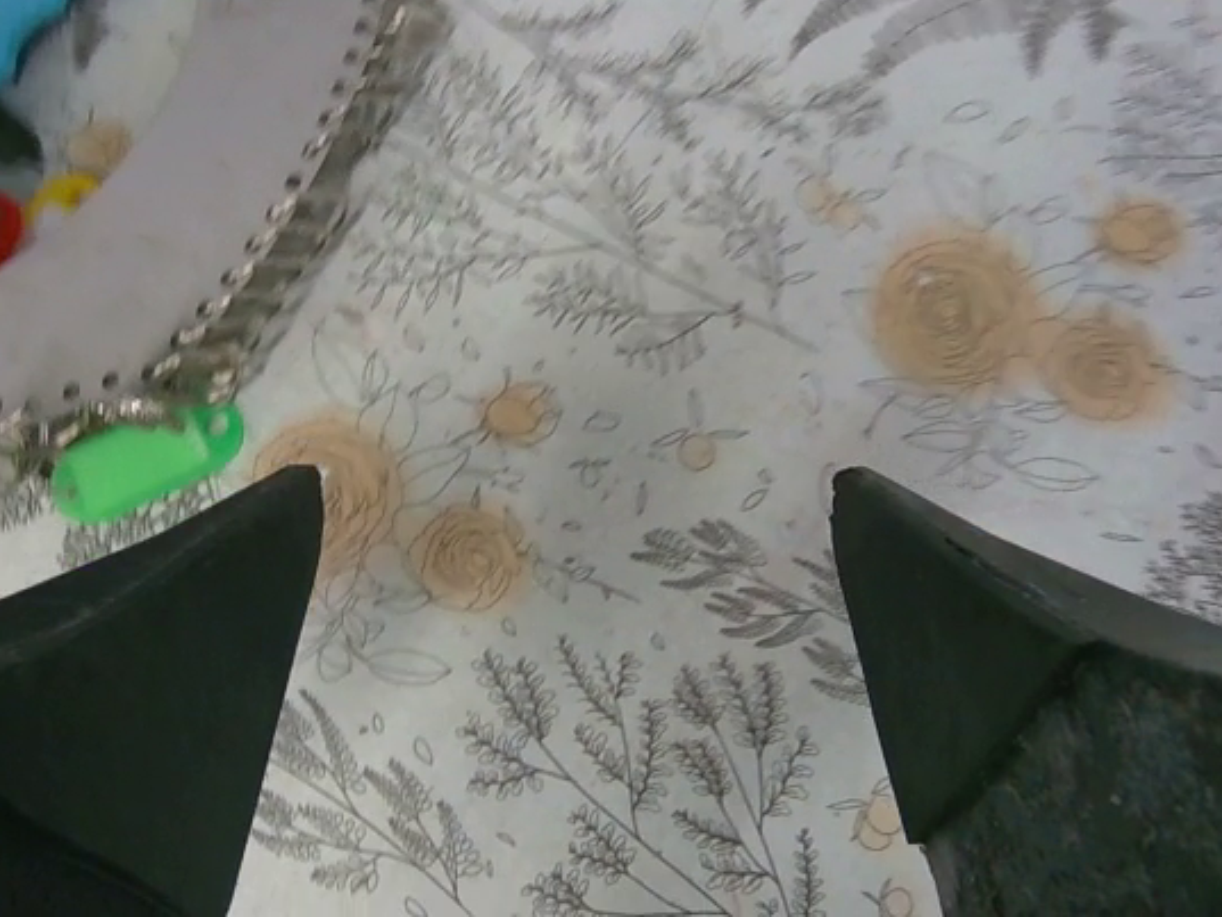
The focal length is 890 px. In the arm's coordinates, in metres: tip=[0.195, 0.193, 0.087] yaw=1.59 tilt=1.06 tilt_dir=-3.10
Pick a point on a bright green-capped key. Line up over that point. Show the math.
Bright green-capped key: pixel (124, 467)
Spot straight below the gripper: (591, 512)
Gap right in the picture ~ -0.117 m
Gap up in the picture ~ 0.010 m
Picture right, in the arm's axes = (cos(yaw), sin(yaw)) = (cos(1.59), sin(1.59)) = (-0.019, 1.000)
Picture up, in the arm's axes = (-sin(yaw), cos(yaw)) = (-1.000, -0.019)
Move = gap right * picture right + gap up * picture up = -0.117 * (-0.019, 1.000) + 0.010 * (-1.000, -0.019) = (-0.008, -0.117) m
Target = tip + move = (0.195, 0.193) + (-0.008, -0.117) = (0.187, 0.076) m
Distance to move = sqrt((-0.008)**2 + (-0.117)**2) = 0.117 m
Lined up before the move (within 0.02 m)? 0.117 >= 0.02, so no
